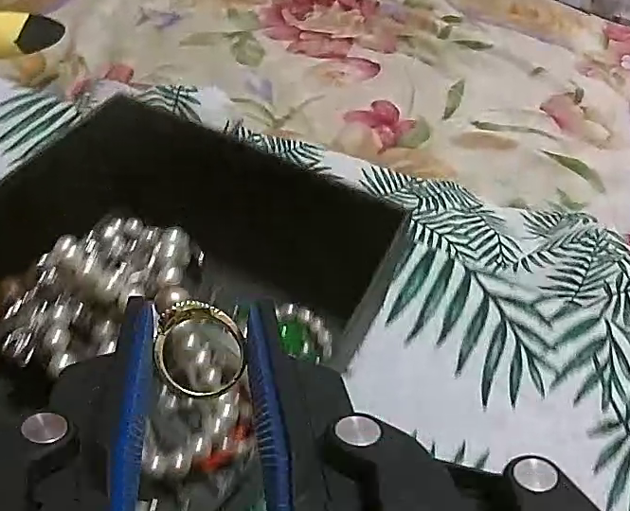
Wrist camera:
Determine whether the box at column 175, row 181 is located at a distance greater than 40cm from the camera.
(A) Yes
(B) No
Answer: B
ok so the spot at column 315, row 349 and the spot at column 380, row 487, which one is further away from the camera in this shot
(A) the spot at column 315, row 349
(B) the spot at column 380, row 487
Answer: A
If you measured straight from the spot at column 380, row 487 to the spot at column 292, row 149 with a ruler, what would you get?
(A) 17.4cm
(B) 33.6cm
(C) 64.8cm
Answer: C
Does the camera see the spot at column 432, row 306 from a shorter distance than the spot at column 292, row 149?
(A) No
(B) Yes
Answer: B
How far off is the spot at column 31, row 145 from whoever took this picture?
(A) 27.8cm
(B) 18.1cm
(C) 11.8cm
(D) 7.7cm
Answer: A
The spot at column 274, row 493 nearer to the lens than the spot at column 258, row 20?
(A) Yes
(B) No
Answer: A
